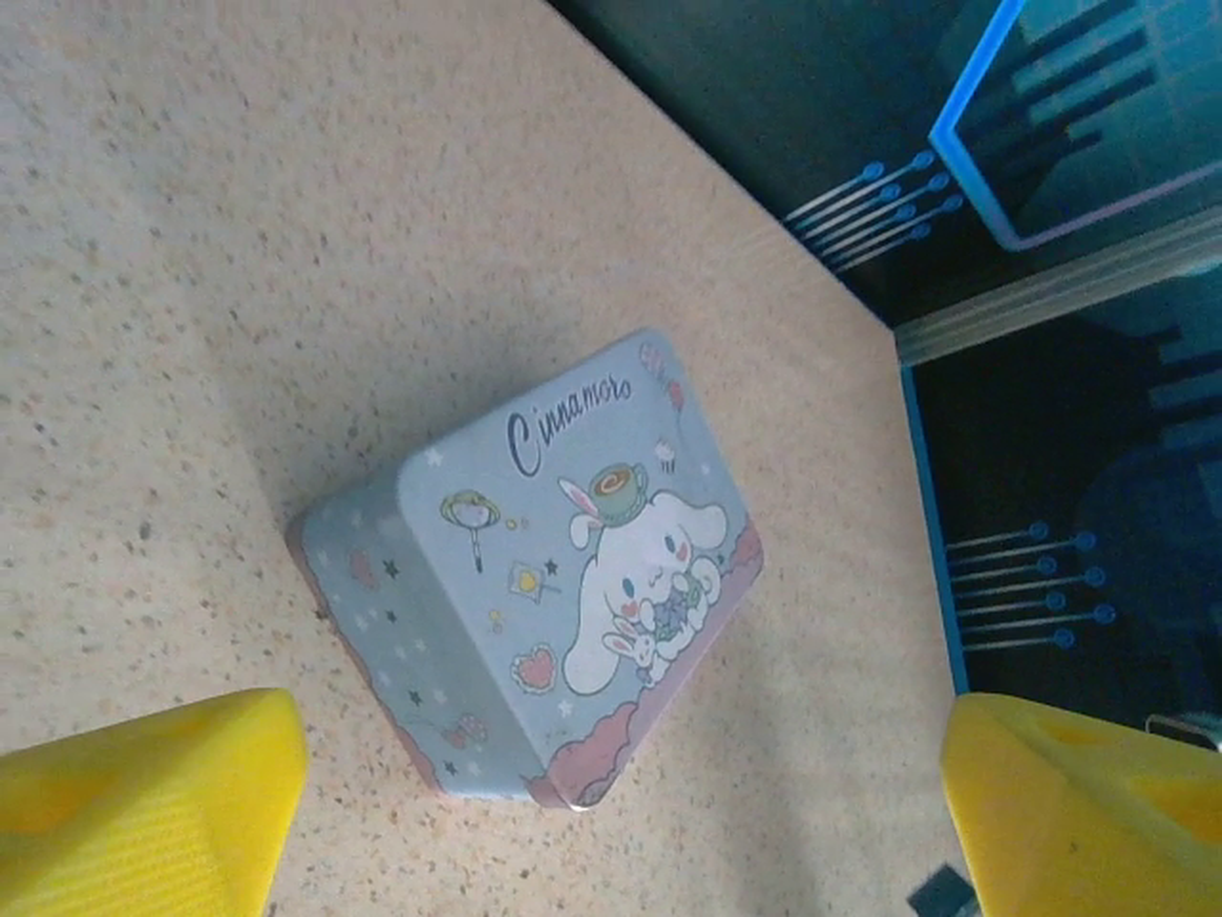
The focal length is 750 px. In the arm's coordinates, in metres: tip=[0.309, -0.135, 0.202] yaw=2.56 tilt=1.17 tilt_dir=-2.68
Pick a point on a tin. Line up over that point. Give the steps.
Tin: pixel (554, 593)
Spot straight below the gripper: (108, 772)
Gap right in the image ~ 0.098 m
Gap up in the image ~ 0.058 m
Image right, in the arm's axes = (cos(yaw), sin(yaw)) = (cos(2.56), sin(2.56)) = (-0.836, 0.549)
Image up, in the arm's axes = (-sin(yaw), cos(yaw)) = (-0.549, -0.836)
Move = gap right * image right + gap up * image up = 0.098 * (-0.836, 0.549) + 0.058 * (-0.549, -0.836) = (-0.114, 0.005) m
Goal = tip + move = (0.309, -0.135) + (-0.114, 0.005) = (0.195, -0.130) m
Length of the move = sqrt((-0.114)**2 + 0.005**2) = 0.114 m
Already lined up (within 0.02 m)? 0.114 >= 0.02, so no
